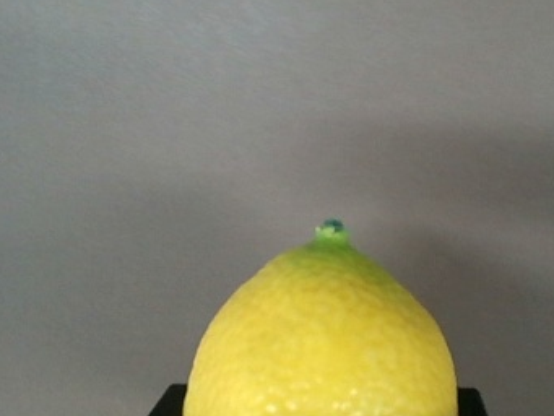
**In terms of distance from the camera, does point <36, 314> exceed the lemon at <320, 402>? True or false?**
true

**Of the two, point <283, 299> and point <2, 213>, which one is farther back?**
The more distant is point <2, 213>.

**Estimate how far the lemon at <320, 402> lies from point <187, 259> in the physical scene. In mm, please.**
My estimate is 135 millimeters.

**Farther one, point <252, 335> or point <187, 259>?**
I'd go with point <187, 259>.

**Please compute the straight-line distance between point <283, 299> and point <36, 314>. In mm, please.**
Around 161 millimeters.

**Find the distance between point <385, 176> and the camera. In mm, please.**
I'd estimate 229 millimeters.

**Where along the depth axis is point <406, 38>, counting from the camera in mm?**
220 millimeters.

